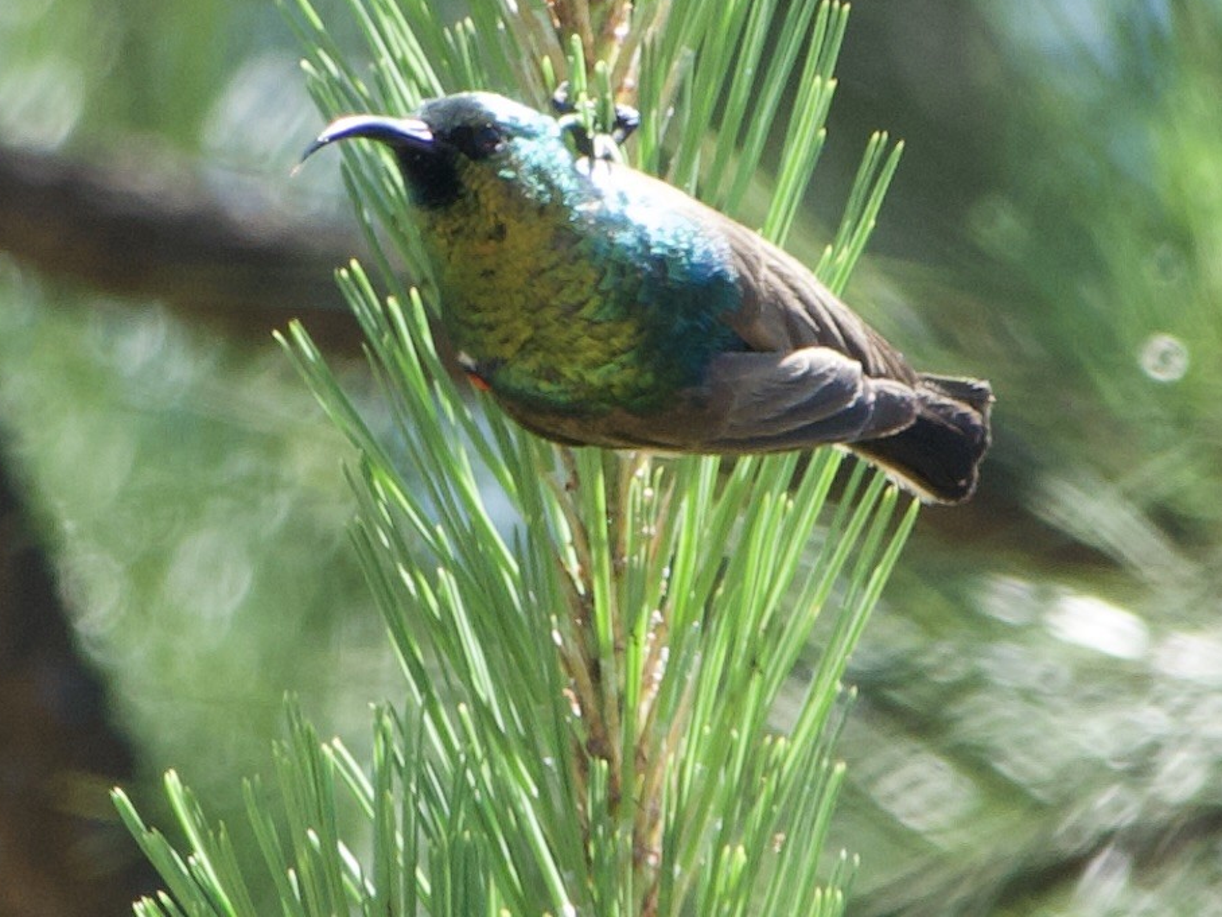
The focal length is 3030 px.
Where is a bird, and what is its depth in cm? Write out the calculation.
Pixel: (650, 306)
Endpoints: (320, 136), (975, 474)
Size in the image = √((975 − 320)² + (474 − 136)²) = 737 px
Real size ≈ 9.5 cm
Depth = focal length × real size / size in the image = 3030 × 9.5 / 737 = 39.1 cm
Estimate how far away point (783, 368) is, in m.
0.39
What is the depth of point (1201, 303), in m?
0.50
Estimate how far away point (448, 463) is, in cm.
36.2
